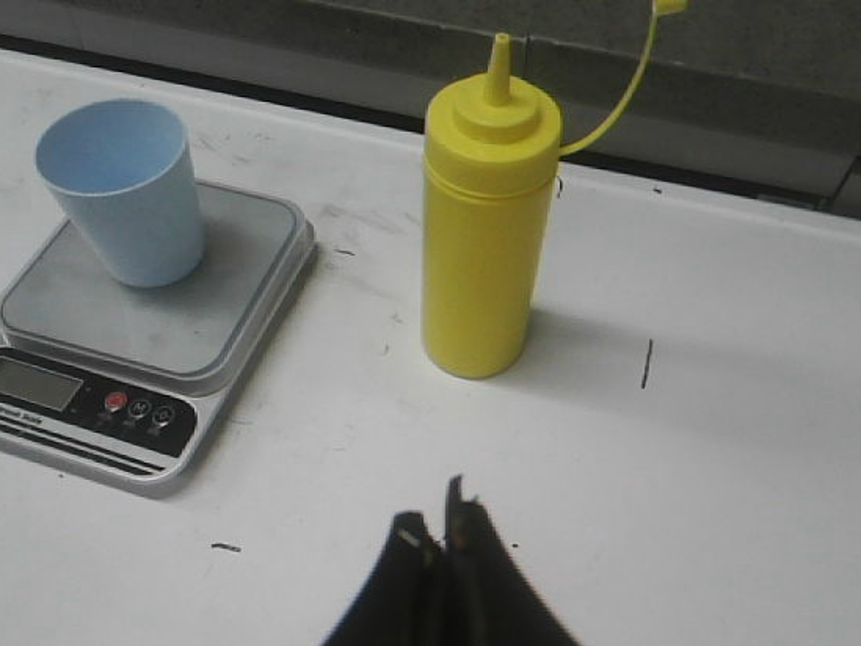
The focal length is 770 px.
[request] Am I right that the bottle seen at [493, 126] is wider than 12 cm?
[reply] No.
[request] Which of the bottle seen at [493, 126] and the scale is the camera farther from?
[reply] The scale.
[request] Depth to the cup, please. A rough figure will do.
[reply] ~42 cm.
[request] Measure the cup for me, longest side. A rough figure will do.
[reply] ~10 cm.
